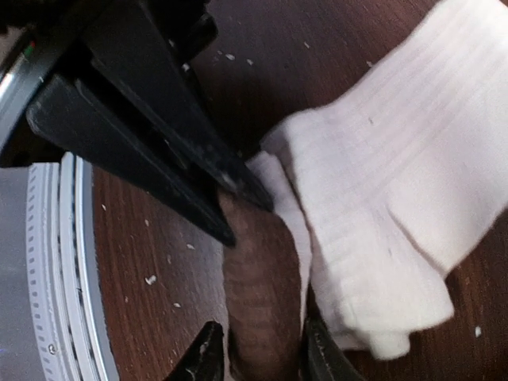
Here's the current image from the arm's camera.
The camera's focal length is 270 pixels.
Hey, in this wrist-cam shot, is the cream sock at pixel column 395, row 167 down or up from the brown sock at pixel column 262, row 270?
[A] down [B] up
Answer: B
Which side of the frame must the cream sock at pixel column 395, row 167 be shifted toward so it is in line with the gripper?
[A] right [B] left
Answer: B
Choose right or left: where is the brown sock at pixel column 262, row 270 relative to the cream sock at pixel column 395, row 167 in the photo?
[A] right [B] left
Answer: B
